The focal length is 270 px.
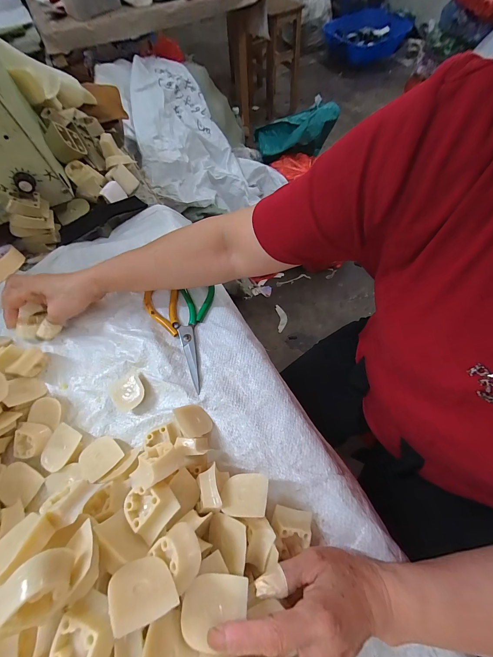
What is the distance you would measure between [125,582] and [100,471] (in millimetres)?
125

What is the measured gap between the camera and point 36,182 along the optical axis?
16.29 inches

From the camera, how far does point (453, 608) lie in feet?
0.68

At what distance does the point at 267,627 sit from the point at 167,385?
23.5cm

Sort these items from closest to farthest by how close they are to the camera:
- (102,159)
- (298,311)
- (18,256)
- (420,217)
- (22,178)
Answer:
(420,217) → (22,178) → (18,256) → (102,159) → (298,311)

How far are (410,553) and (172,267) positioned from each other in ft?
1.66

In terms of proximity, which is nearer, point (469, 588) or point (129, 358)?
point (469, 588)

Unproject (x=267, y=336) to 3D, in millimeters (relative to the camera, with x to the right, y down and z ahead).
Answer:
(92, 36, 1149)

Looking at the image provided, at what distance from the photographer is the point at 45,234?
0.44m

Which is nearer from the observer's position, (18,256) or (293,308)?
(18,256)

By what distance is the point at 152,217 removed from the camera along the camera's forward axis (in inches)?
18.78

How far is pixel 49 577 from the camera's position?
16.4cm

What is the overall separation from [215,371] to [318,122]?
1285 millimetres

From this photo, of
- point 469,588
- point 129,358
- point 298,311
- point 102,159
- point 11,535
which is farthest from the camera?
point 298,311

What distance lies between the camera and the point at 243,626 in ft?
0.59

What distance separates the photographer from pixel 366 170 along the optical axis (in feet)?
0.62

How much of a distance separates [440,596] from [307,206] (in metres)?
0.34

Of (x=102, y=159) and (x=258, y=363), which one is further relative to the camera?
(x=102, y=159)

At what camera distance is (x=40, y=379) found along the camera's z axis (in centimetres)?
35.0

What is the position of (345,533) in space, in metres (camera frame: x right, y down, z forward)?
(0.100, 0.207, 0.267)

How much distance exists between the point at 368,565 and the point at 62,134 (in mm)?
718

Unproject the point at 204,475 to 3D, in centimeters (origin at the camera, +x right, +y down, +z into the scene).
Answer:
(-4.2, 14.7, 26.6)

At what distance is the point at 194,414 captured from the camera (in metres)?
0.31
